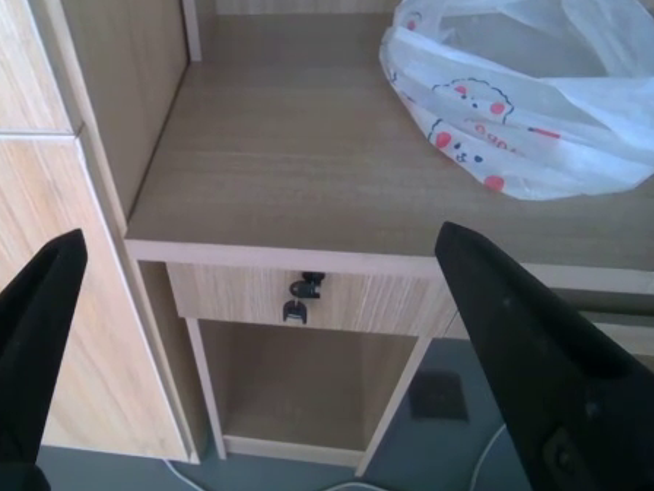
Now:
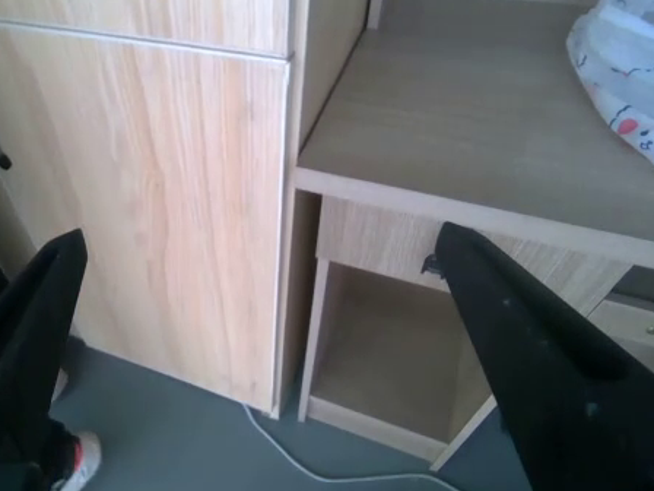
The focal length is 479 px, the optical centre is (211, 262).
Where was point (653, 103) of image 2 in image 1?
[459, 115]
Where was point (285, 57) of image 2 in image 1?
[71, 133]
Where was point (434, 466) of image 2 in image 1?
[358, 472]
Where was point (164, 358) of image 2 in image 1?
[62, 433]
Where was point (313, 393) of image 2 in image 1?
[226, 433]
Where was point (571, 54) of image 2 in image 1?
[384, 69]
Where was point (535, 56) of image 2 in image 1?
[356, 72]
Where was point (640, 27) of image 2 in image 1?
[430, 46]
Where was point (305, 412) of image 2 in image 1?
[225, 451]
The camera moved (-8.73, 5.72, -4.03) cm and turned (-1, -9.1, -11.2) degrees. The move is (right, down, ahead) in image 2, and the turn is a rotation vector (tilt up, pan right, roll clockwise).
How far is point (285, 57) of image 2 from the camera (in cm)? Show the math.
In image 1: (71, 133)
Lens distortion: small
Without the rotation = (71, 133) rotated by (1, 9.1, 11.2) degrees = (177, 111)
Parallax in x = 177 - 285 = -108 px
Pixels from centre = 177 - 211 = -34 px
Depth = (focal length · move right - pixels from centre · move ahead) / parallax = (479 · (-8.73) - (-34) · (-4.03)) / (-108) = (-4181.67 - 137.02) / (-108) = -4318.69 / (-108) = 40.0 cm
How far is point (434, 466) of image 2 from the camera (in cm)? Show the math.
In image 1: (358, 472)
Lens distortion: small
Without the rotation = (358, 472) rotated by (1, 9.1, 11.2) degrees = (398, 507)
Parallax in y = 507 - 466 = 41 px
Pixels from centre = 507 - 262 = 245 px
Depth = (focal length · move down - pixels from centre · move ahead) / parallax = (479 · 5.72 - 245 · (-4.03)) / 41 = (2739.88 - (-987.35)) / 41 = 3727.23 / 41 = 90.9 cm
